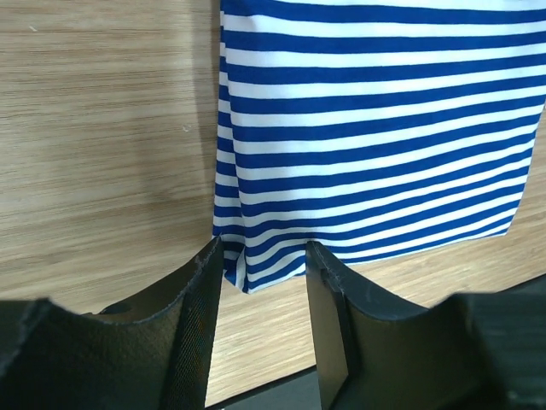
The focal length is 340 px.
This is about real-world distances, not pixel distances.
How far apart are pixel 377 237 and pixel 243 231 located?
0.230ft

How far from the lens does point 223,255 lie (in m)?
0.14

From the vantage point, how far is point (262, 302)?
0.578ft

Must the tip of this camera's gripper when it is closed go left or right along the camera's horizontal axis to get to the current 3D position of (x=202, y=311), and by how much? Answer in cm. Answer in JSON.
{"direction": "left", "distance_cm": 1.8}

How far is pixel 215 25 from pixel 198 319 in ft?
0.33

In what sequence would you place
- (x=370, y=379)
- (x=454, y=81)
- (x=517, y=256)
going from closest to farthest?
(x=370, y=379) → (x=454, y=81) → (x=517, y=256)

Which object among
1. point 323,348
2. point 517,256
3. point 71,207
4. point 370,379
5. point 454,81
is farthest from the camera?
point 517,256

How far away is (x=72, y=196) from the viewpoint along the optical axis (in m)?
0.12

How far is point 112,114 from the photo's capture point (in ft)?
0.38

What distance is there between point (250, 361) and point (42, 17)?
17.9 centimetres

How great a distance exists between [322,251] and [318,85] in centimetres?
6.2

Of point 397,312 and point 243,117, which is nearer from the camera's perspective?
point 397,312

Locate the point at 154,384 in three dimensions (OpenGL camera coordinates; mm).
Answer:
(-22, -34, -63)

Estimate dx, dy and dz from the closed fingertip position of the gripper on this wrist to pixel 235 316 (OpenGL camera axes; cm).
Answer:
(-1.7, -3.8, -2.3)

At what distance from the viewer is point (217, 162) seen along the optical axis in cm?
13.5

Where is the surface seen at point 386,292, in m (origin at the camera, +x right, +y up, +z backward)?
(0.030, -0.023, -0.089)

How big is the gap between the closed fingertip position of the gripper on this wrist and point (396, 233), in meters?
0.07

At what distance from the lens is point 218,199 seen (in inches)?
5.53

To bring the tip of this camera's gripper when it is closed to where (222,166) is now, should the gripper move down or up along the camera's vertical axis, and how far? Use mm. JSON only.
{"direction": "up", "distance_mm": 35}

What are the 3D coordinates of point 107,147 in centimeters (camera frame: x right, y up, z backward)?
(-6.0, 2.1, -12.0)

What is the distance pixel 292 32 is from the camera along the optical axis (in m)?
0.12

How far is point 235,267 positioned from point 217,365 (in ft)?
0.22

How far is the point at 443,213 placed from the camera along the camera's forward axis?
18.0 centimetres

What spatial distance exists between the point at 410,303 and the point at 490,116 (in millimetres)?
131

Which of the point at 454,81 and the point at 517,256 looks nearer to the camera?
the point at 454,81

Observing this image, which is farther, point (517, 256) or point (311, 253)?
point (517, 256)

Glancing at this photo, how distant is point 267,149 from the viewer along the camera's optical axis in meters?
0.13
